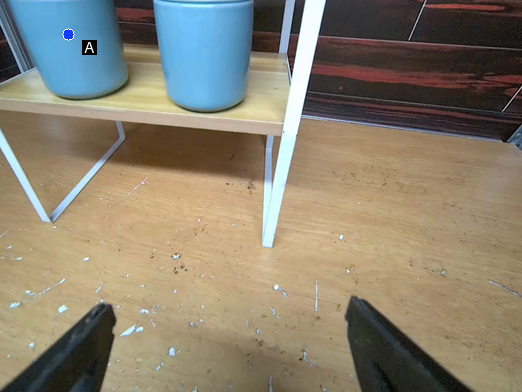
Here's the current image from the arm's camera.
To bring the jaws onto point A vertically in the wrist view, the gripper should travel 9.2 centimeters up.
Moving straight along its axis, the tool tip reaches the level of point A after 15.6 centimeters.
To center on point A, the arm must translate left.
